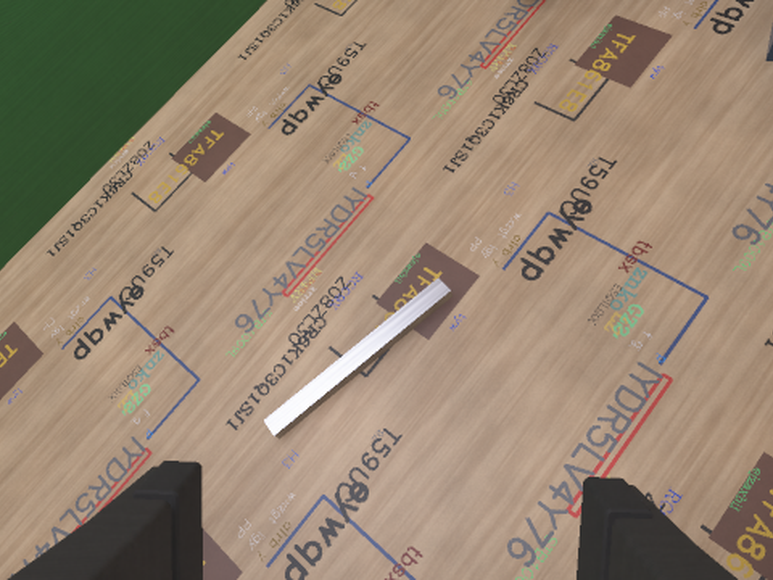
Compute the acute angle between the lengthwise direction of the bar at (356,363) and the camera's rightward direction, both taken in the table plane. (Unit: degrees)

37

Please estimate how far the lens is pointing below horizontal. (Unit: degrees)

62

